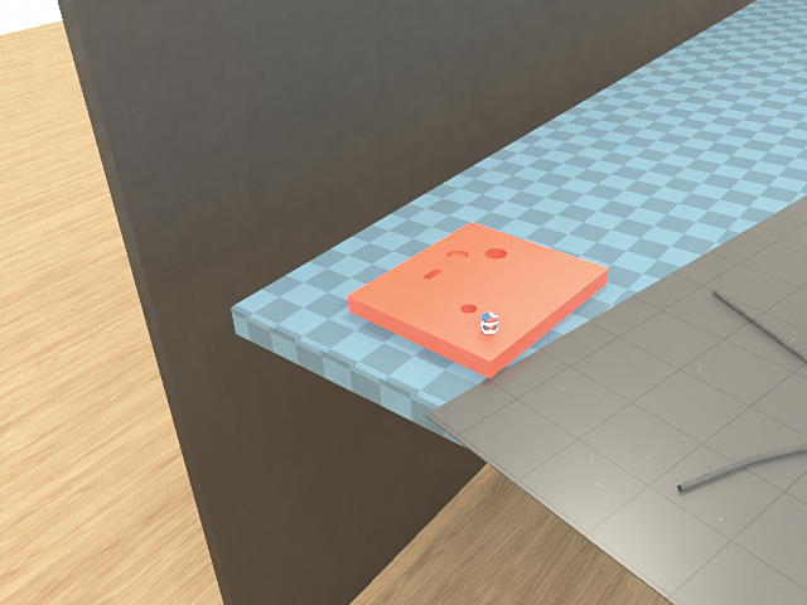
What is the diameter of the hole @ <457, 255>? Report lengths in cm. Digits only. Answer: 1.8
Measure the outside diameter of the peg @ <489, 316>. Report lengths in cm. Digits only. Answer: 1.1
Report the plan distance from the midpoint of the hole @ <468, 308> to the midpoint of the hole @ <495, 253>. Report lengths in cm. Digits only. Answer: 8.4
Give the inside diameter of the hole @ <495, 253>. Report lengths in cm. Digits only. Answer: 1.8
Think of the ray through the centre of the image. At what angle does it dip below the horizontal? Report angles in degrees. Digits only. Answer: 32
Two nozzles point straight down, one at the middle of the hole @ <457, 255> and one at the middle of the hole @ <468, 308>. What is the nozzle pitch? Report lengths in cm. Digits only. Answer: 8.0
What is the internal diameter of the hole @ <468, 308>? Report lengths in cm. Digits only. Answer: 1.2
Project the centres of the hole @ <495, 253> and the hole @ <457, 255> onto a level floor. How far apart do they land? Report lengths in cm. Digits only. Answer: 3.1
